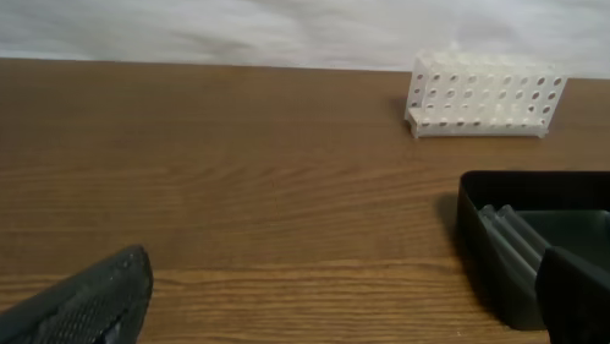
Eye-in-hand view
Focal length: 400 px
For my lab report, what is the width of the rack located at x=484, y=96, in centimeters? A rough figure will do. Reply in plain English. I'd say 10 cm.
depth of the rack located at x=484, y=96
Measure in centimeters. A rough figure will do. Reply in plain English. It's about 47 cm away.
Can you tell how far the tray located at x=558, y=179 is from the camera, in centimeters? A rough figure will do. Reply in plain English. Its depth is about 37 cm.
